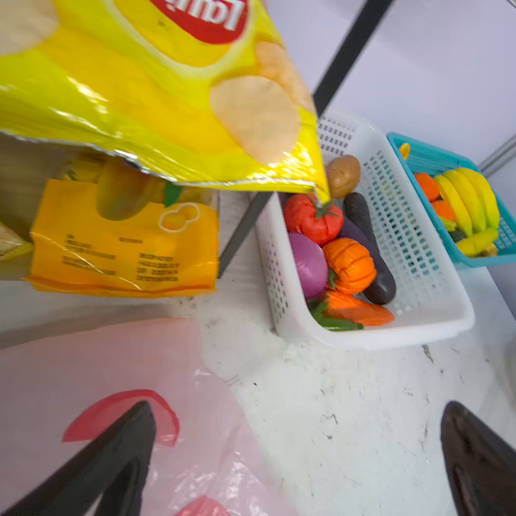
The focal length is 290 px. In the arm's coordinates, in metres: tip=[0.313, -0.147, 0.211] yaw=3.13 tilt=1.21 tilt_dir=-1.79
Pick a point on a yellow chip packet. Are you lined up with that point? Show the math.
Yellow chip packet: pixel (149, 255)
Going straight down, the gripper lands at: (195, 465)
Gap right in the image ≈ -0.066 m
Gap up in the image ≈ 0.127 m
Image right, in the arm's axes = (cos(yaw), sin(yaw)) = (cos(3.13), sin(3.13)) = (-1.000, 0.012)
Image up, in the arm's axes = (-sin(yaw), cos(yaw)) = (-0.012, -1.000)
Move = gap right * image right + gap up * image up = -0.066 * (-1.000, 0.012) + 0.127 * (-0.012, -1.000) = (0.064, -0.128) m
Goal = tip + move = (0.313, -0.147) + (0.064, -0.128) = (0.377, -0.275) m
Length of the move = sqrt(0.064^2 + (-0.128)^2) = 0.143 m
Lined up (within 0.02 m)? 0.143 >= 0.02, so no
